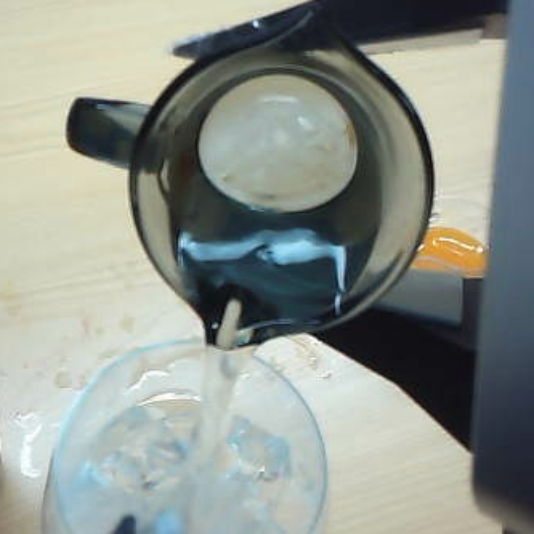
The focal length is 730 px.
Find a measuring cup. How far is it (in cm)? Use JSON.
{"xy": [279, 190], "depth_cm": 16.0}
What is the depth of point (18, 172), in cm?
50.9
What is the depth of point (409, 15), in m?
0.144
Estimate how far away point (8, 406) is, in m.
0.394
